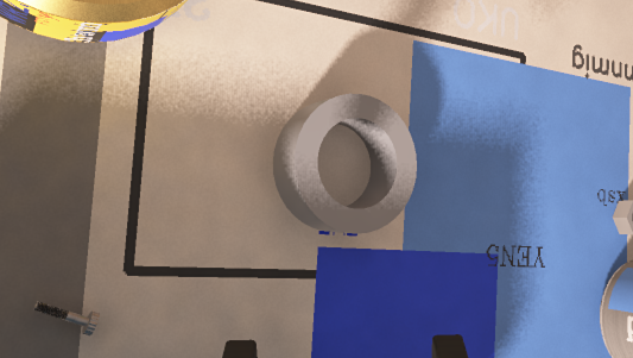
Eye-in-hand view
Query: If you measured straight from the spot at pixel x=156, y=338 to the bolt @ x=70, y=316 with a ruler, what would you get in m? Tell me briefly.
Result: roughly 0.029 m
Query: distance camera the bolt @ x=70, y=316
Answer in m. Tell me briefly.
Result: Somewhere near 0.210 m.
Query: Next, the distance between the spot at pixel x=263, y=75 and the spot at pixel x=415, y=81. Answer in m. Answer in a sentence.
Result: It comes to 0.065 m.
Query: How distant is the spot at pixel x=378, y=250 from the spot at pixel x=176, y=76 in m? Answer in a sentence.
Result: It comes to 0.099 m.
